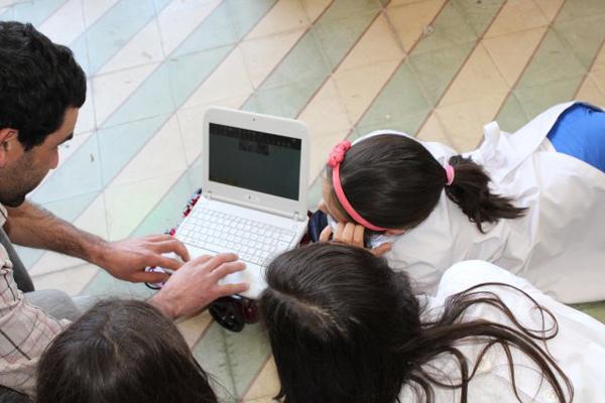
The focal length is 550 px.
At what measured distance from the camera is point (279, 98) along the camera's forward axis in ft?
6.10

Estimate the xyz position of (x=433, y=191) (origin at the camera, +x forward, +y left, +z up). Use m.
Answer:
(1.13, -0.27, 0.02)

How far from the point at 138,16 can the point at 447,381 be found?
1.90m

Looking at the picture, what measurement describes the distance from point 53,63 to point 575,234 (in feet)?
3.87

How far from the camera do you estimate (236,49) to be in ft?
6.60

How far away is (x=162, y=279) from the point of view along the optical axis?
1.30 meters

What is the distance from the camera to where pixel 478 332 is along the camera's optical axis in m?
0.80

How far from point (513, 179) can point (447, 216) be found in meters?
0.21

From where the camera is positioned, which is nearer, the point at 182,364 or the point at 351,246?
the point at 182,364

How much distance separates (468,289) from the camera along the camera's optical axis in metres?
0.88

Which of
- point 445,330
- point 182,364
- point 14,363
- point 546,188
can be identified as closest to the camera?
point 182,364

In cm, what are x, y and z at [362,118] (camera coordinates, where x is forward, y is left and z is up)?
(178, -20, 27)

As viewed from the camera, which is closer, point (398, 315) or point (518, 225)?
point (398, 315)

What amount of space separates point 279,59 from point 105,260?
3.35 ft

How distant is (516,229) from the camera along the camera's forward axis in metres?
1.24

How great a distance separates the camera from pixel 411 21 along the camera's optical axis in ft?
6.63

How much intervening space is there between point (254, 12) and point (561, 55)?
1128 millimetres

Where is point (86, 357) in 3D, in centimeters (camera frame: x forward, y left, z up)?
(63, 25, -18)

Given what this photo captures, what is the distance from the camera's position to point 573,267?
135 centimetres

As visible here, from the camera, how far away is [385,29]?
2006 mm

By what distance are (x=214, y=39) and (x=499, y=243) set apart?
1.34 m

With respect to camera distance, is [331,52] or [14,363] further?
[331,52]

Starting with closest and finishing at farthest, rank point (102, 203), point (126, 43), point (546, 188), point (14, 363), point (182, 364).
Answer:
point (182, 364), point (14, 363), point (546, 188), point (102, 203), point (126, 43)
